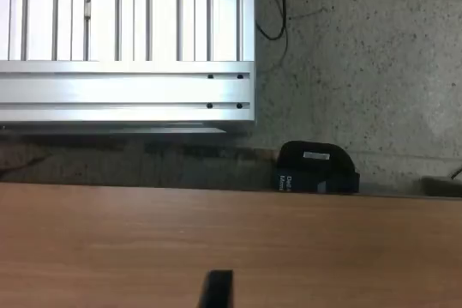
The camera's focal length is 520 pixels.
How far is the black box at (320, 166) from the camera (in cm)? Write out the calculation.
Real span: about 13.2 cm
Edges: (276, 165), (355, 168)
Apparent span = sqrt((355 - 276)^2 + (168 - 165)^2) = 79 px
Distance = focal length * real span / apparent span = 520 * 13.2 / 79 = 86.9 cm
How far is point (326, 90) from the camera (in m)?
1.297
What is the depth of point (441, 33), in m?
1.323
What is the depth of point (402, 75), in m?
1.307
